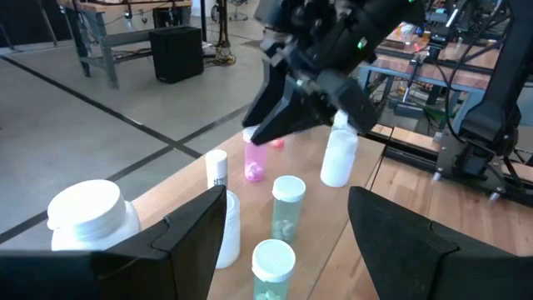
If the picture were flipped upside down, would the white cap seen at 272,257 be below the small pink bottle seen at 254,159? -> no
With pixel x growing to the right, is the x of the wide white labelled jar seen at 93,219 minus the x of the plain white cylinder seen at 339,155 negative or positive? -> negative
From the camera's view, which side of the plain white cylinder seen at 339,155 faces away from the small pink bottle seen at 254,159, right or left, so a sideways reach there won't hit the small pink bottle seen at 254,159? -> right
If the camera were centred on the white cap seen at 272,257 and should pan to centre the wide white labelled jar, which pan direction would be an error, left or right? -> right
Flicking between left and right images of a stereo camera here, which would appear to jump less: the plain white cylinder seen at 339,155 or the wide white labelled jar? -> the plain white cylinder
